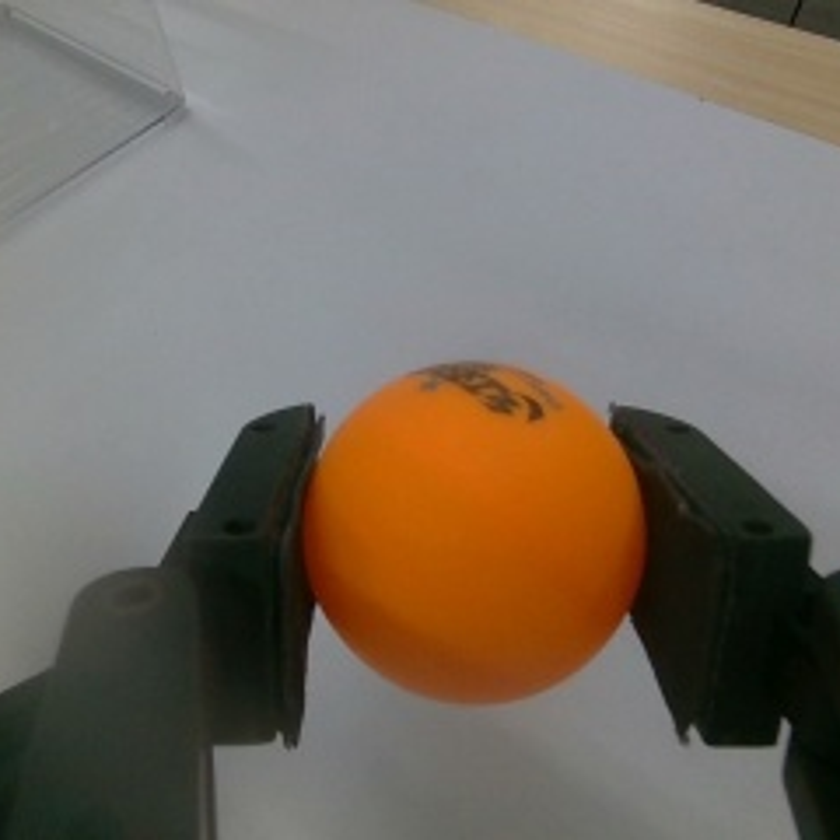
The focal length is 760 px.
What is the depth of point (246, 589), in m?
0.07
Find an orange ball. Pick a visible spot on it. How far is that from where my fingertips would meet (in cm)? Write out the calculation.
Where the fingertips would meet: at (454, 463), depth ≈ 11.2 cm
Orange ball: at (442, 610), depth ≈ 7.2 cm
Forward = object depth - fingertip depth = 7.2 - 11.2 = -4.0 cm
Right of the fingertips ≈ -0.4 cm
Down from the fingertips ≈ 1.2 cm
Distance = √(forward² + right² + down²) = √((-4.0)² + (-0.4)² + 1.2²) = 4.2 cm
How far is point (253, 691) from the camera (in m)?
0.07
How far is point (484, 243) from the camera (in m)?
0.25
